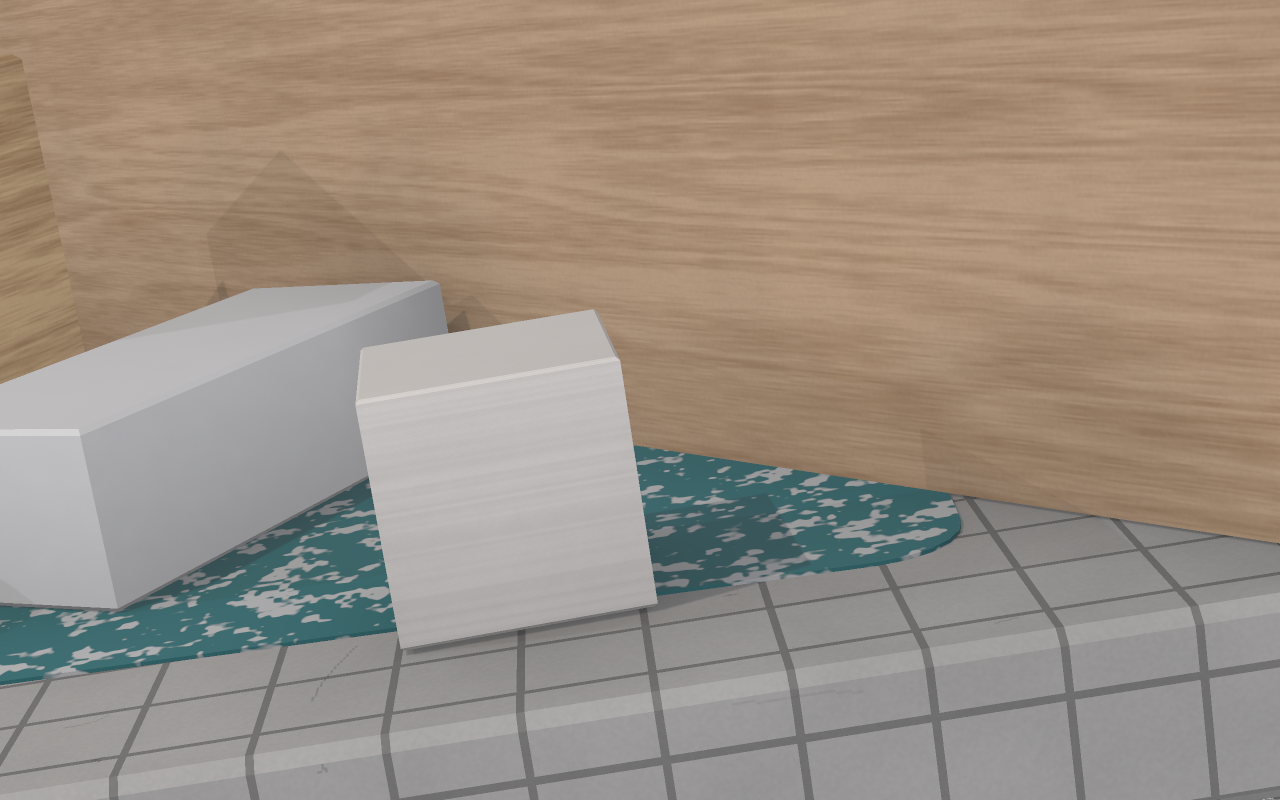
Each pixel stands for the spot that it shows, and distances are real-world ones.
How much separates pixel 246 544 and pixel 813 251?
11.3cm

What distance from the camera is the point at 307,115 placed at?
1.513 ft

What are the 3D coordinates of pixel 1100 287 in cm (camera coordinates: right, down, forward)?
(6.8, -1.6, 31.5)

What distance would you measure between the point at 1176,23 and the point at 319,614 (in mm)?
156

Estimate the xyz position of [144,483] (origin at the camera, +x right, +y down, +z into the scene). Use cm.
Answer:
(-8.3, 1.4, 35.8)

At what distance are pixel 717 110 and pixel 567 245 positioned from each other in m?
0.05

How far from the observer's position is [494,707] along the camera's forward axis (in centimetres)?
28.9

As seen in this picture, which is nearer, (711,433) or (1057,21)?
(1057,21)

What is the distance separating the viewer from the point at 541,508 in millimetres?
311

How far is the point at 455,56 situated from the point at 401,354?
0.339 ft

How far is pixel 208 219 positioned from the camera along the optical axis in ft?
1.66

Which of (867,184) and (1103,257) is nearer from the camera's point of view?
(1103,257)

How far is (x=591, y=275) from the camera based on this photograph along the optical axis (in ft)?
1.32

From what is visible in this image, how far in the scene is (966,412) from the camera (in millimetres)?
342

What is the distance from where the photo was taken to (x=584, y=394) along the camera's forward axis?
30.8 cm

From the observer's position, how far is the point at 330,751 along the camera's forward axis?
285 millimetres

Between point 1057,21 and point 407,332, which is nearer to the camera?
point 1057,21
